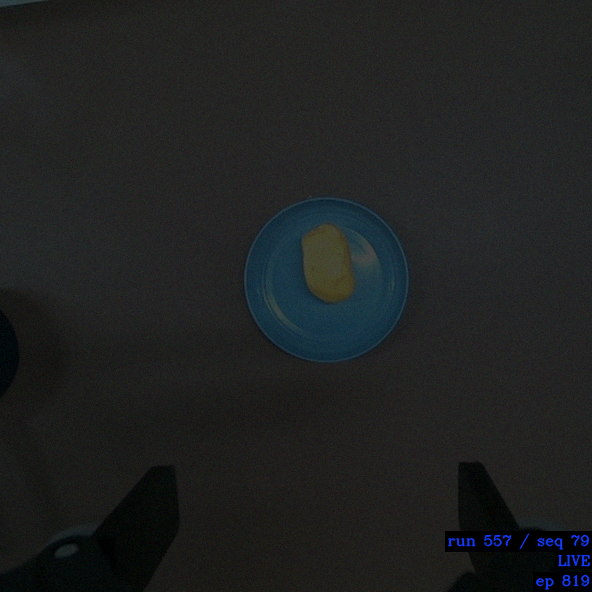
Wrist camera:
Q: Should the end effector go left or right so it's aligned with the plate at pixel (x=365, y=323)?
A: right
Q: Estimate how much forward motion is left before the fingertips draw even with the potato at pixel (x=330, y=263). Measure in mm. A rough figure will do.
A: 395
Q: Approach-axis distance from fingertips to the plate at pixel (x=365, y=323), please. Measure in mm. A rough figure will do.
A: 422
